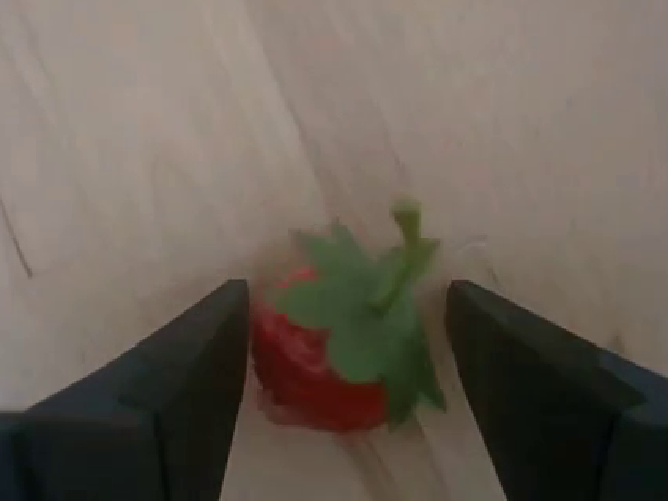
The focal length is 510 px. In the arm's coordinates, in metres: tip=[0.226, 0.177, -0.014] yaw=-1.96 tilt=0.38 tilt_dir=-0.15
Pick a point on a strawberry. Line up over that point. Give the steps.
Strawberry: pixel (345, 342)
Spot straight below the gripper: (361, 301)
Error right in the picture ≈ -0.003 m
Error up in the picture ≈ -0.006 m
Picture right, in the arm's axes = (cos(yaw), sin(yaw)) = (cos(-1.96), sin(-1.96)) = (-0.379, -0.925)
Picture up, in the arm's axes = (-sin(yaw), cos(yaw)) = (0.925, -0.379)
Move = error right * picture right + error up * picture up = -0.003 * (-0.379, -0.925) + (-0.006) * (0.925, -0.379) = (-0.004, 0.005) m
New position = tip + move = (0.226, 0.177) + (-0.004, 0.005) = (0.222, 0.182) m
Distance to move = sqrt((-0.004)^2 + 0.005^2) = 0.006 m
Lined up to begin with (within 0.02 m)? 0.006 < 0.02, so yes
